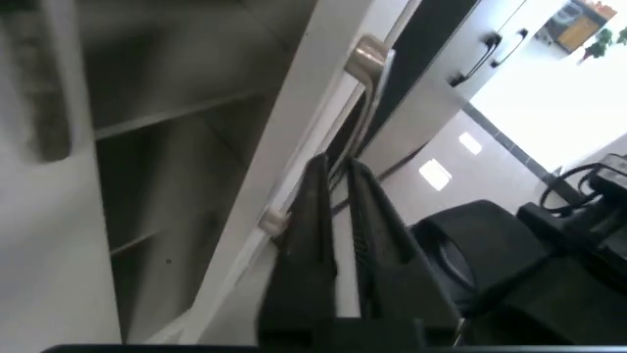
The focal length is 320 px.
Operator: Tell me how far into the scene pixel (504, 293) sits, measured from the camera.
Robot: 25.5cm.
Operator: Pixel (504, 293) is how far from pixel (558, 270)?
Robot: 5.3cm.
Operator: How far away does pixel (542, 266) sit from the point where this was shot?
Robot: 27.0cm.
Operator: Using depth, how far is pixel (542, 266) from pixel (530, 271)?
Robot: 1.6cm.
